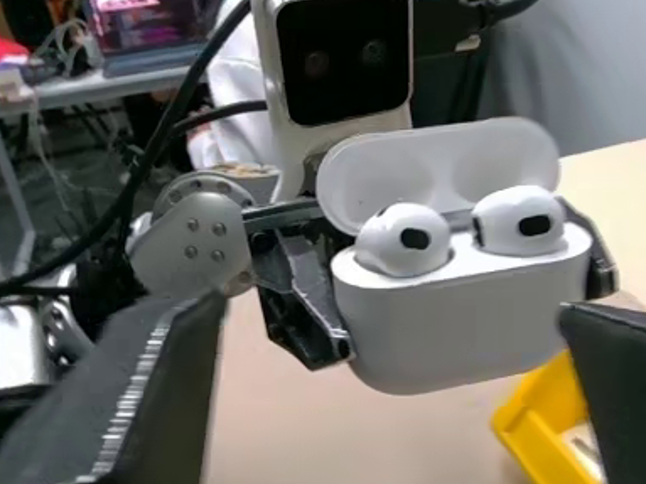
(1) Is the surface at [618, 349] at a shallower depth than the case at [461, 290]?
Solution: Yes
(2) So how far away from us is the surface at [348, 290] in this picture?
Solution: 12.5 cm
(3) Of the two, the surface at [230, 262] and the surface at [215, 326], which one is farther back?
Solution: The surface at [230, 262]
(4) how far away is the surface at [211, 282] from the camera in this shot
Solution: 29.0 cm
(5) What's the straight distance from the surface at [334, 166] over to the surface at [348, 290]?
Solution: 2.8 cm
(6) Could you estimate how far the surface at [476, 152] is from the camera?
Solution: 13.9 cm
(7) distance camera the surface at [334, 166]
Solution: 13.8 cm
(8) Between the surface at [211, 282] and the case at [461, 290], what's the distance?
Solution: 18.3 cm
